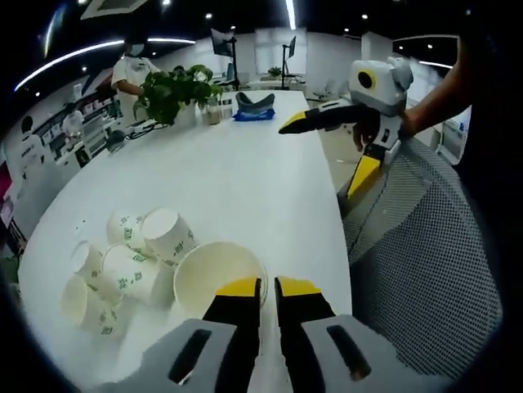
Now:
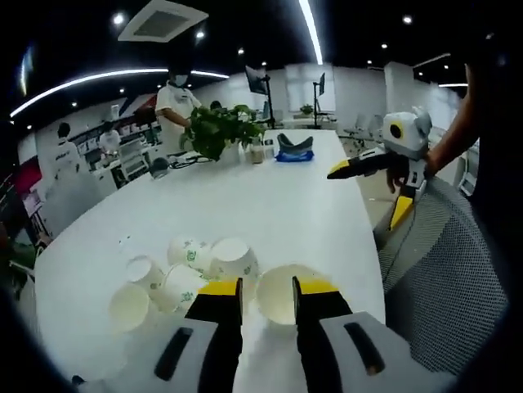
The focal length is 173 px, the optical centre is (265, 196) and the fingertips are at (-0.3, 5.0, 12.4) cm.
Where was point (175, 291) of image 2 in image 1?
[112, 276]
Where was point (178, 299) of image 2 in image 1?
[116, 285]
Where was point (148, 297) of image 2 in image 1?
[87, 286]
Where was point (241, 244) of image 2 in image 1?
[173, 214]
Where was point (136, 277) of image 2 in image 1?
[79, 266]
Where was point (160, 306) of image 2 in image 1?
[103, 295]
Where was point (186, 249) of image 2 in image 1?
[123, 226]
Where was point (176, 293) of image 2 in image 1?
[113, 279]
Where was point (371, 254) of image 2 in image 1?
[335, 223]
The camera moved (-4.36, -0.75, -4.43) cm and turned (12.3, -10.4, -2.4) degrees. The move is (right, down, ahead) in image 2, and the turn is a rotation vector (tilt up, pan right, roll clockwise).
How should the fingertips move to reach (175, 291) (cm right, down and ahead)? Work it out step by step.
In image 1: (112, 276)
Lens distortion: too large to triangulate
Depth by eye ≈ 18.0 cm
Right of the camera ≈ -11.9 cm
Down from the camera ≈ 12.5 cm
From the fingertips = (right, down, depth) − fingertips = (-11.9, 12.5, 18.0) − (-0.3, 5.0, 12.4) = (-11.6, 7.5, 5.6) cm
Between the fingers? no
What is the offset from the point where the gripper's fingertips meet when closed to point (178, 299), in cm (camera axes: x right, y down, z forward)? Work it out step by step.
In image 1: (116, 285)
Lens distortion: too large to triangulate
Depth by eye ≈ 17.7 cm
Right of the camera ≈ -11.5 cm
Down from the camera ≈ 13.6 cm
From the fingertips = (right, down, depth) − fingertips = (-11.5, 13.6, 17.7) − (-0.3, 5.0, 12.4) = (-11.2, 8.6, 5.3) cm
Between the fingers? no
